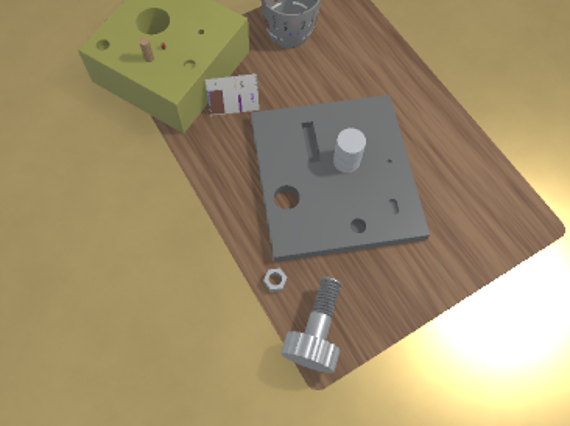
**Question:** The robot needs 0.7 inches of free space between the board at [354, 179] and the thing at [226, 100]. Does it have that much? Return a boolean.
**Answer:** false

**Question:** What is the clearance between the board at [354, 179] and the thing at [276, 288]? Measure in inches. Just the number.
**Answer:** 0.4

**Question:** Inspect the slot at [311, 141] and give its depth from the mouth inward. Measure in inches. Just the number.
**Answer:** 0.4

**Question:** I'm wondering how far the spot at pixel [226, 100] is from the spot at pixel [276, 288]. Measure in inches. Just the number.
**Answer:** 8.2

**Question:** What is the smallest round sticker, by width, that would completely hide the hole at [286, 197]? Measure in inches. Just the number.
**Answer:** 1.0

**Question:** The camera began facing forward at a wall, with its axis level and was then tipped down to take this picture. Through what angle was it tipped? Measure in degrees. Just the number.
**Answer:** 68

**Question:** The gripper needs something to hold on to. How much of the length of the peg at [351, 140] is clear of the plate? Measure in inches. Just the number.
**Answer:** 1.7

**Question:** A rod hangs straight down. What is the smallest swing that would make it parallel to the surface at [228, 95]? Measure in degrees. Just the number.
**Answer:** 17

